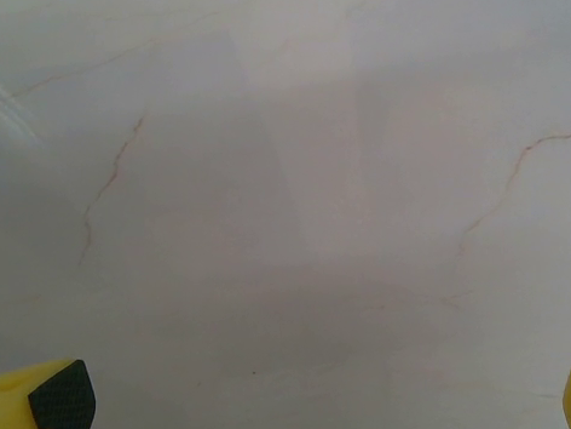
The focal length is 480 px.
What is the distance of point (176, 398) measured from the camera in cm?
19.5

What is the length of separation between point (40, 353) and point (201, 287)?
3.01 inches

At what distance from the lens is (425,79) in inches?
9.84

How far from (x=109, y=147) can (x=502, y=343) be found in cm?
22.4

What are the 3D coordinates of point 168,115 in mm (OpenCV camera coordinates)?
(-67, -57, 276)

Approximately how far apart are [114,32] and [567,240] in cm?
30.4

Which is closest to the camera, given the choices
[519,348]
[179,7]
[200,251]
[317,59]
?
[519,348]

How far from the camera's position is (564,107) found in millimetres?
223

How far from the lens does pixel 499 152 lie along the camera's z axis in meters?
0.218

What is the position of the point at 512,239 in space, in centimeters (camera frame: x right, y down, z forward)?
(9.7, 1.1, 19.6)

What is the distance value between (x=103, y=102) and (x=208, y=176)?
0.097m

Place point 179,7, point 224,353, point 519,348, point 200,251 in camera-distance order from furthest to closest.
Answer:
point 179,7 → point 200,251 → point 224,353 → point 519,348

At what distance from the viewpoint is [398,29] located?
0.897 feet

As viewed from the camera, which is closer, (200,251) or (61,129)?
(200,251)

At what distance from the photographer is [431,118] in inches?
9.32

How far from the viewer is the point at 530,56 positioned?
243 mm

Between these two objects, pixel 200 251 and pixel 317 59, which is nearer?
pixel 200 251

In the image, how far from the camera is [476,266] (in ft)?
0.636

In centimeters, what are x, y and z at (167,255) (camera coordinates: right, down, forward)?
(-5.5, 1.9, 23.0)

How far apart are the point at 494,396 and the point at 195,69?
237 millimetres

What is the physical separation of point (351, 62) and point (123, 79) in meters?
0.142

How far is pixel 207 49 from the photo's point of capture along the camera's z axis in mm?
299

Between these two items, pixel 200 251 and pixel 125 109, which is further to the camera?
pixel 125 109
